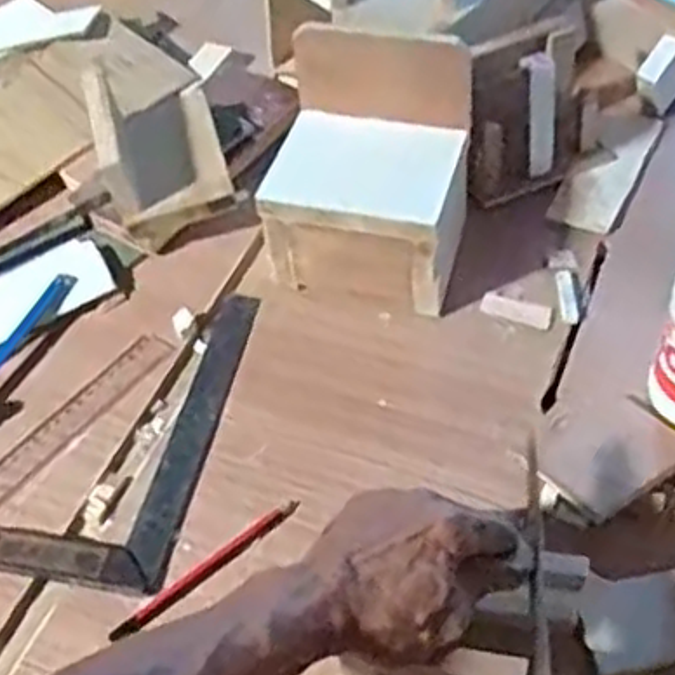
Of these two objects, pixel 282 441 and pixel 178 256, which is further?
pixel 178 256

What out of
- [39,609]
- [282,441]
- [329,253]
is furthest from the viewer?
[329,253]

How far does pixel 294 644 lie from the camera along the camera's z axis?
0.441 metres

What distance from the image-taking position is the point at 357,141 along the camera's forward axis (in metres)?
0.752

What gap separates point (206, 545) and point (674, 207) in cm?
44.7

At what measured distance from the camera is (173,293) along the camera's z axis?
78.4 cm

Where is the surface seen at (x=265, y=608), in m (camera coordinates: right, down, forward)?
(-0.032, 0.119, 0.447)

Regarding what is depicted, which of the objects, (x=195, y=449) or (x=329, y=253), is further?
(x=329, y=253)

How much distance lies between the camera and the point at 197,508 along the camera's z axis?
659 millimetres

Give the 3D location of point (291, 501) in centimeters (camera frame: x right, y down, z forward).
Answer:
(-3.0, 10.6, 66.1)

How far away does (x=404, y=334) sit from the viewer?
0.751 meters

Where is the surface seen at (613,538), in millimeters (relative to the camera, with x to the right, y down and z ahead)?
(167, 122, 617)

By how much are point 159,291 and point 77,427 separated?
0.128 meters

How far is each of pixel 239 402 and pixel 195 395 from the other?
0.033m

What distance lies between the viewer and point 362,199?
722 millimetres

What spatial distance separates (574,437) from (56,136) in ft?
1.630

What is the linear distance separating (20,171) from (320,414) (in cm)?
35.0

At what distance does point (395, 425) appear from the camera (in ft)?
2.304

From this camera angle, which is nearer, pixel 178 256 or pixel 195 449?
pixel 195 449

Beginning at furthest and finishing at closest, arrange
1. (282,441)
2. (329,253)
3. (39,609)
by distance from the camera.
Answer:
(329,253) → (282,441) → (39,609)

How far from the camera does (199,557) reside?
63.6 centimetres

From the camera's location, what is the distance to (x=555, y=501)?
2.092 ft

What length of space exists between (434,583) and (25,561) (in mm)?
290
